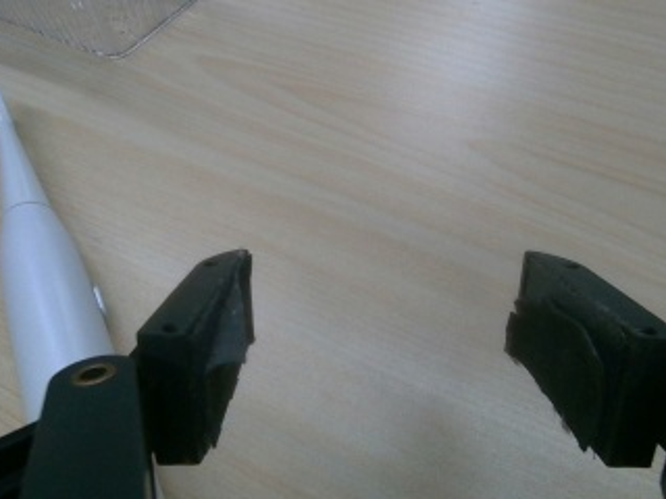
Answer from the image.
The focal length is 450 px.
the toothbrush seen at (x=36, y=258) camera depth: 15cm
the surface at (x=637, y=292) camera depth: 16cm
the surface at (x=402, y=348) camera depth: 15cm
